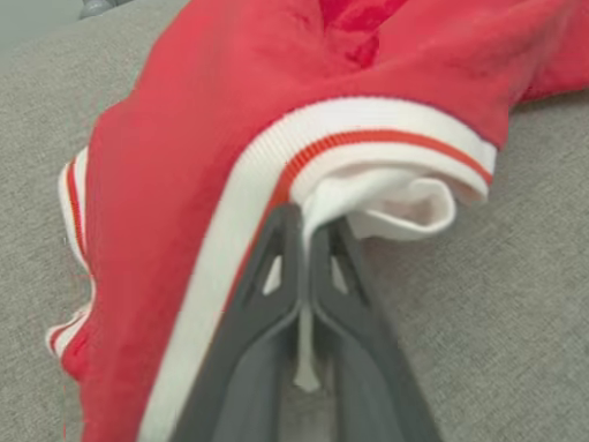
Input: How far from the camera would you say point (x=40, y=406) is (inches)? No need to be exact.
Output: 8 inches
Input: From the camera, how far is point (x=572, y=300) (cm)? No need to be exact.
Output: 21 centimeters
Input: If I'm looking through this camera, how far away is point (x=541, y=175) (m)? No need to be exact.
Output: 0.24 meters
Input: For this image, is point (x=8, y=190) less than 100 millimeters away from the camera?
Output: no
